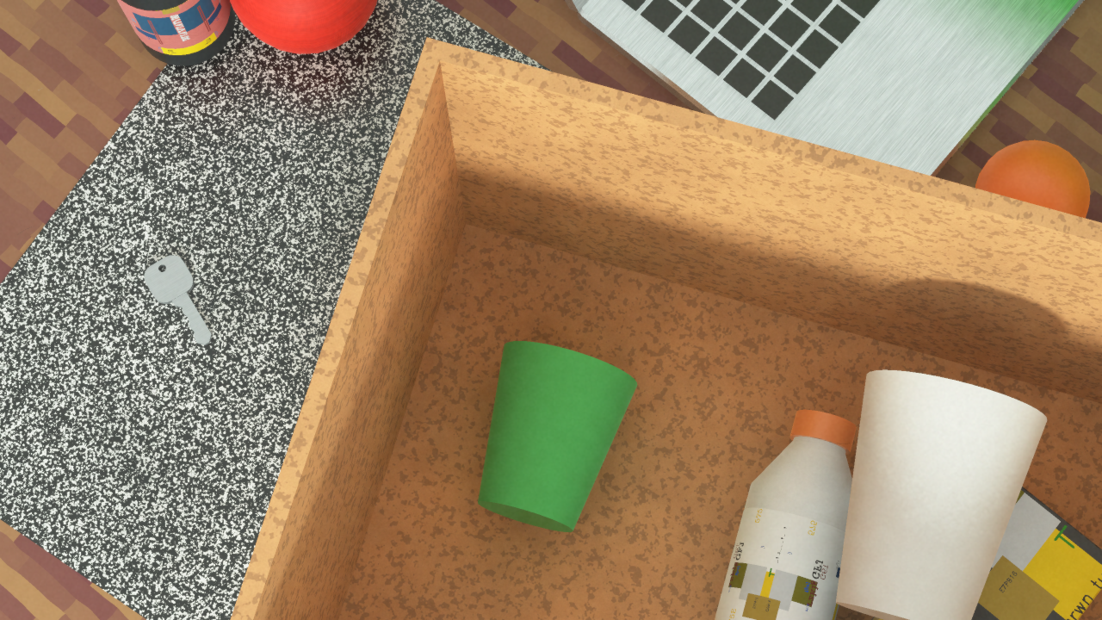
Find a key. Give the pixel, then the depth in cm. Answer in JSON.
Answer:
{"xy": [176, 292], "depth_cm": 88.5}

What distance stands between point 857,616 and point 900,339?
14.0 centimetres

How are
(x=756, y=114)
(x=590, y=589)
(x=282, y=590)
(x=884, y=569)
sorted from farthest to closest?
(x=756, y=114), (x=590, y=589), (x=884, y=569), (x=282, y=590)

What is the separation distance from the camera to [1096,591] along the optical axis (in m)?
0.774

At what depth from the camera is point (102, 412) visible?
873 mm

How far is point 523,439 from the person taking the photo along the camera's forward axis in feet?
2.642

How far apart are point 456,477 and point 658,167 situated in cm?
21.7

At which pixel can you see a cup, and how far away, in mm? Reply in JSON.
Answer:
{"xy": [550, 432], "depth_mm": 803}

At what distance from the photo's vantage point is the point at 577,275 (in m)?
0.888

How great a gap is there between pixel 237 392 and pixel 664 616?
24.4cm

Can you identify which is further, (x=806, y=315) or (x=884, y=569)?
(x=806, y=315)

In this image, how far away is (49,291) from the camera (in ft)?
2.916

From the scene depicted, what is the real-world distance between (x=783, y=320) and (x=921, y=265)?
0.140 m

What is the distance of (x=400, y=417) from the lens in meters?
0.859

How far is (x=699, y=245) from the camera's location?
2.677 ft

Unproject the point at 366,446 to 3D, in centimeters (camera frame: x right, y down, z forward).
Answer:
(-8.4, 6.2, 77.7)

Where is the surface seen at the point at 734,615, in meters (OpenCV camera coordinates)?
(0.086, 0.142, 0.799)

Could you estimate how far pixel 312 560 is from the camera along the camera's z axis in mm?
719

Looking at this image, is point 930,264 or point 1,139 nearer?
point 930,264
